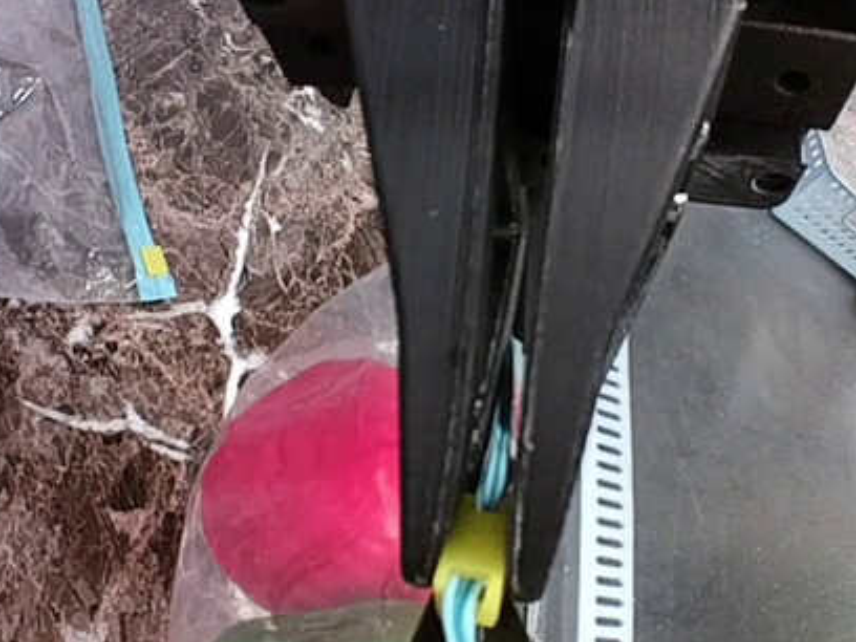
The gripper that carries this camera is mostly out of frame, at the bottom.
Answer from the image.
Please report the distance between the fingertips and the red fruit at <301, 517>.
around 6.8 centimetres
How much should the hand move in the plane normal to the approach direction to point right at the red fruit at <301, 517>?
left by 3.7 centimetres and down by 3.2 centimetres
